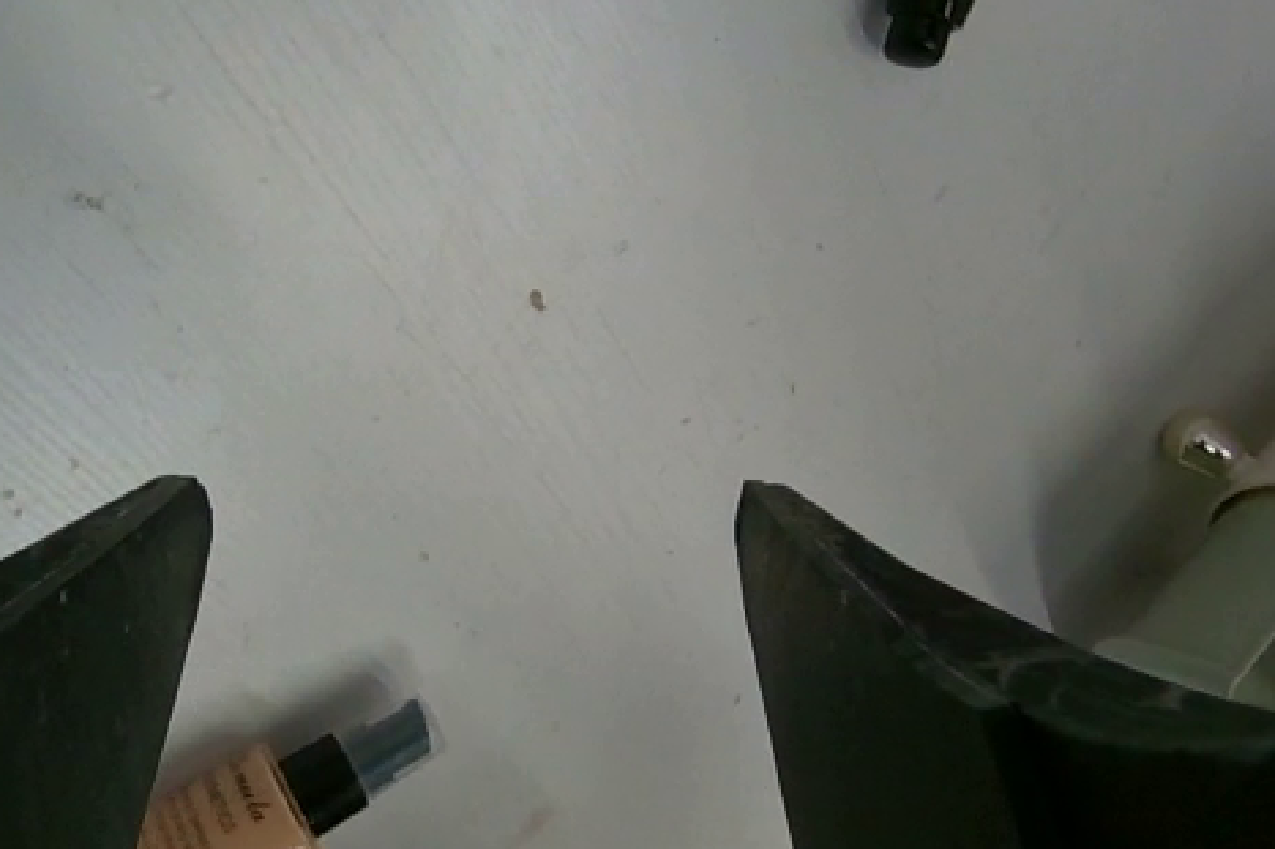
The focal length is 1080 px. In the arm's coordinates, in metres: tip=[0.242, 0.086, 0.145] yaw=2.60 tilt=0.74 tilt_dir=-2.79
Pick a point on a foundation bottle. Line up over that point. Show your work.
Foundation bottle: at (227, 842)
Where the gripper would land: (220, 300)
Offset right in the picture ≈ -0.015 m
Offset up in the picture ≈ -0.140 m
Picture right, in the arm's axes = (cos(yaw), sin(yaw)) = (cos(2.60), sin(2.60)) = (-0.857, 0.516)
Picture up, in the arm's axes = (-sin(yaw), cos(yaw)) = (-0.516, -0.857)
Move = offset right × picture right + offset up × picture up = -0.015 × (-0.857, 0.516) + (-0.140) × (-0.516, -0.857) = (0.085, 0.112) m
Target = tip + move = (0.242, 0.086) + (0.085, 0.112) = (0.327, 0.198) m
Distance to move = √(0.085² + 0.112²) = 0.141 m
Lined up before the move (within 0.02 m)? 0.141 ≥ 0.02, so no
